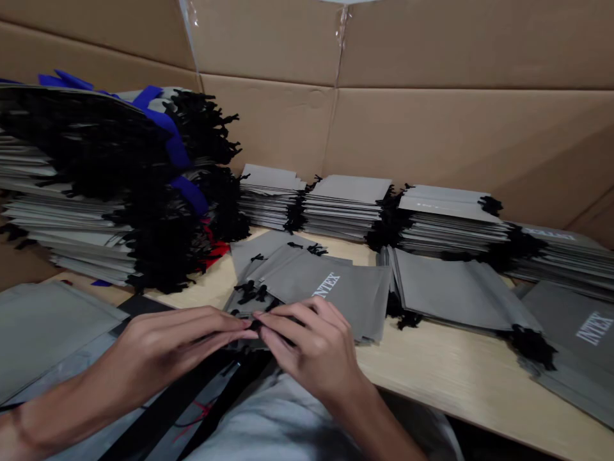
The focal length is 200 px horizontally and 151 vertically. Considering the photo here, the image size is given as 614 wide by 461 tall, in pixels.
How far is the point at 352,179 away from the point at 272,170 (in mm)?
272

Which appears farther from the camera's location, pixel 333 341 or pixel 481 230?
pixel 481 230

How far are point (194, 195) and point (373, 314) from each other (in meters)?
0.379

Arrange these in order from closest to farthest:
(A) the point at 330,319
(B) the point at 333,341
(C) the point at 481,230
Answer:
(B) the point at 333,341
(A) the point at 330,319
(C) the point at 481,230

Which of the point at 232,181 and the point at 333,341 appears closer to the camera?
the point at 333,341

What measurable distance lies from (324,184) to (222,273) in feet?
1.277

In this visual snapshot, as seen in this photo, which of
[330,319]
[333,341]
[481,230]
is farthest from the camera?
[481,230]

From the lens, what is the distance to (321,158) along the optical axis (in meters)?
0.662

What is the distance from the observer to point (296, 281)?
344 millimetres

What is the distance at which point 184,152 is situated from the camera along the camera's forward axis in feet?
0.947

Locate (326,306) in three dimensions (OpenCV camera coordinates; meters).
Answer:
(0.025, 0.126, 0.254)

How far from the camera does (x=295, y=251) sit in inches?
17.63

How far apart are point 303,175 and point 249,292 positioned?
0.566m

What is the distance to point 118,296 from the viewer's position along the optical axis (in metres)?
0.327

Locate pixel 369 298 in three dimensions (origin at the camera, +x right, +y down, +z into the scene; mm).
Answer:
(99, 144, 323)

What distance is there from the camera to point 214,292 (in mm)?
350

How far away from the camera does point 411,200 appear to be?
19.47 inches

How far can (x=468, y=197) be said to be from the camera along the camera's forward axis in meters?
0.508

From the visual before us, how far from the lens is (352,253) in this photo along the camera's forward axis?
49.0 centimetres

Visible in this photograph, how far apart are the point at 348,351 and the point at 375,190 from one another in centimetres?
44.3

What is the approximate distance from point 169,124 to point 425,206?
0.508 metres

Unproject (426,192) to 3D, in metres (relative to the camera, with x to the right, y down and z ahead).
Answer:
(0.313, -0.131, 0.531)
